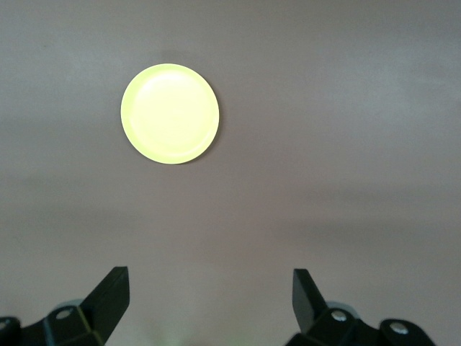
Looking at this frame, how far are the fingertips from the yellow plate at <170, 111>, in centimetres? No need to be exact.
42 cm.
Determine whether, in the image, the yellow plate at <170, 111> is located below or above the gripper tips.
Above.
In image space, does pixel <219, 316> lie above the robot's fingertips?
No.
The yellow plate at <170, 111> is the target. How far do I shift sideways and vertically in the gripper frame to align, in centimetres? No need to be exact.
Left by 10 cm, then up by 14 cm.
